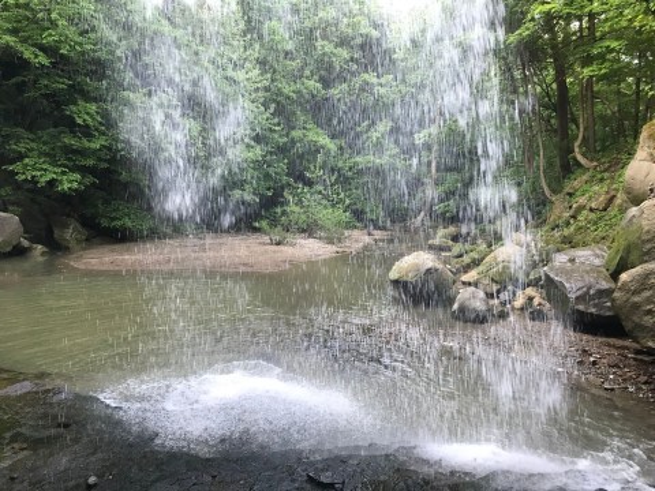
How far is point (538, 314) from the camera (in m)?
8.273
